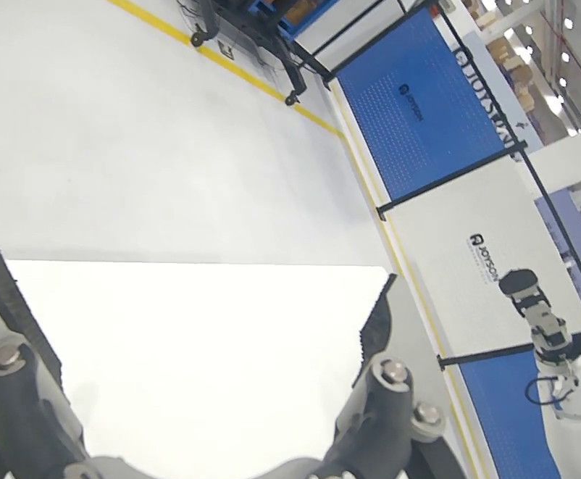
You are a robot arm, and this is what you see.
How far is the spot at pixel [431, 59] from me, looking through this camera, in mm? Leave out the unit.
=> 3432
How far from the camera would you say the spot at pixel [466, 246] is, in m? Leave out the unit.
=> 3.177
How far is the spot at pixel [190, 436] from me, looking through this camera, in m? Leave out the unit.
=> 0.305
